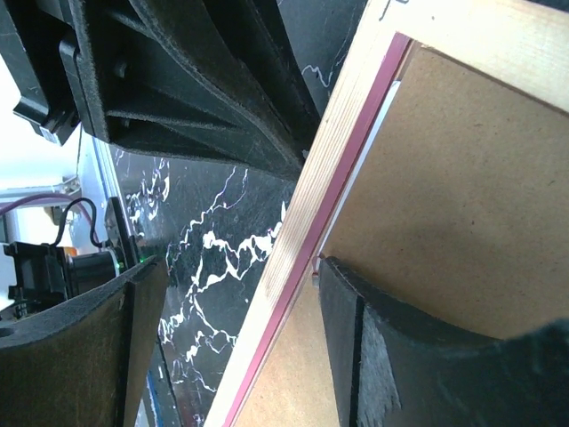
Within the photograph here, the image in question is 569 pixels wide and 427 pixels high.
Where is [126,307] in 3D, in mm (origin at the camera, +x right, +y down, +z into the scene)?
(-42, 25, 99)

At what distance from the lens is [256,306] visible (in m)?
0.19

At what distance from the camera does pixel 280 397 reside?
0.648 ft

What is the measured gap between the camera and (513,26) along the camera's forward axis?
0.09 m

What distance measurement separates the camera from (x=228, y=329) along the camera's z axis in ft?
0.85

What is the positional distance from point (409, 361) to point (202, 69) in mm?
84

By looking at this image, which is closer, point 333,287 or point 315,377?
point 333,287

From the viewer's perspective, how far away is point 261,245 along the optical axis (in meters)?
0.21

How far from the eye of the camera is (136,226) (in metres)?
0.43

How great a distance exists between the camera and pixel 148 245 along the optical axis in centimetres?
39.5

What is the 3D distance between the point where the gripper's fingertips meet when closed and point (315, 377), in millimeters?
68

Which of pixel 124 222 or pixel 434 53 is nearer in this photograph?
pixel 434 53

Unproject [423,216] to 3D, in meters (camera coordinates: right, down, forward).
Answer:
(0.042, 0.001, 0.119)

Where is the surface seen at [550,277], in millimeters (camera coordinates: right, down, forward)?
(63, 15, 94)

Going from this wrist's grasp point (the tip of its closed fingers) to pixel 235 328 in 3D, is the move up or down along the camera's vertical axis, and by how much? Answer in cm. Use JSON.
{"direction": "down", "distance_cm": 5.7}

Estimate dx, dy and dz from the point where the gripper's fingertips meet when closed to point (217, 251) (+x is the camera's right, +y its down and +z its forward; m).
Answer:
(-0.029, 0.007, 0.114)

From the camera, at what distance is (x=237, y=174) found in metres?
0.23

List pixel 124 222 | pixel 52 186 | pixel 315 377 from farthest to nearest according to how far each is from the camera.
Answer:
pixel 52 186 > pixel 124 222 > pixel 315 377

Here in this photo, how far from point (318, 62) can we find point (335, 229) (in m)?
0.07

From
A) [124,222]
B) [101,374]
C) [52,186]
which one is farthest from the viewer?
[52,186]

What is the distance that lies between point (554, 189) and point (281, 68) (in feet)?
0.28

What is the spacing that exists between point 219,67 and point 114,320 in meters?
0.07

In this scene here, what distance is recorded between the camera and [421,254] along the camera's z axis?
121 mm

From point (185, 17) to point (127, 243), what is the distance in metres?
0.42

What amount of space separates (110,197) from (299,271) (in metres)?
0.41

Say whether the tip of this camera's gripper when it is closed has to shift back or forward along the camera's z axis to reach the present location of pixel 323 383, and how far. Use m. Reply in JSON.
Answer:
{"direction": "forward", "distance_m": 0.021}

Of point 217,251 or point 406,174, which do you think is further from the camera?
point 217,251
